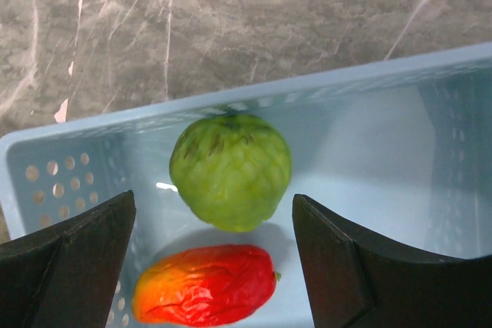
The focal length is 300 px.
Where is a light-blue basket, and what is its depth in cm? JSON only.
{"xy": [391, 126], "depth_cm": 20.3}
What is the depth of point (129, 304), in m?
0.235
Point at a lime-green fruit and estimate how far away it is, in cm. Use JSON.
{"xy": [231, 160], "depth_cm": 15.2}
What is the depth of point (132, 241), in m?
0.246
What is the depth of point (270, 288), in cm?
19.9
